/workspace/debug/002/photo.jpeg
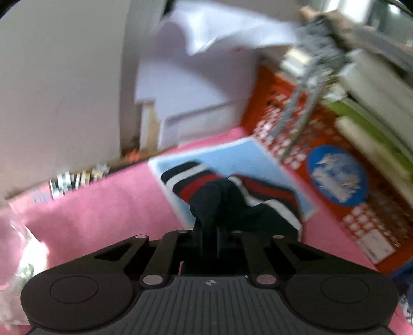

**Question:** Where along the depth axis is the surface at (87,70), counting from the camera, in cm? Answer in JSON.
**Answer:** {"estimate_cm": 12.9}

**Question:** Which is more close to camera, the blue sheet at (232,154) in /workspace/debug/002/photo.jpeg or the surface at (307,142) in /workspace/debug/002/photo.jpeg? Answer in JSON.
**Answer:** {"estimate": "surface at (307,142) in /workspace/debug/002/photo.jpeg"}

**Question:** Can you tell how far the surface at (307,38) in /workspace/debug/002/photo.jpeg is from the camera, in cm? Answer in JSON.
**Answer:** {"estimate_cm": 17.6}

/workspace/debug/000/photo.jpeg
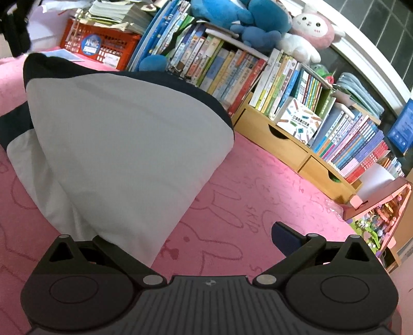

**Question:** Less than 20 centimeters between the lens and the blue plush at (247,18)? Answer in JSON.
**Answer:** {"estimate": false}

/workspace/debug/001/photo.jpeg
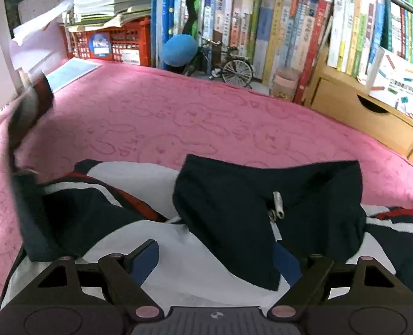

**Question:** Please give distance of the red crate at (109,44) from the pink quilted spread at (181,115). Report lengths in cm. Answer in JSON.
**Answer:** {"estimate_cm": 35.6}

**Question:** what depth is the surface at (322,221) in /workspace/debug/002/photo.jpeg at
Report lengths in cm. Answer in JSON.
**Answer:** {"estimate_cm": 23.6}

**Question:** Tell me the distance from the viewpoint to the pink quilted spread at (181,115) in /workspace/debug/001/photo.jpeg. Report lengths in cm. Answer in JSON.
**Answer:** {"estimate_cm": 37.1}

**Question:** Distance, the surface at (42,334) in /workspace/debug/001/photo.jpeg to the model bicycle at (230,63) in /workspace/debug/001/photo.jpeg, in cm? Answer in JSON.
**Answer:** {"estimate_cm": 50.6}

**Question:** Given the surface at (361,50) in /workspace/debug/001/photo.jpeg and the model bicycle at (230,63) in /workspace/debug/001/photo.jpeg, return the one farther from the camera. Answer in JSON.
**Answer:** {"estimate": "model bicycle at (230,63) in /workspace/debug/001/photo.jpeg"}

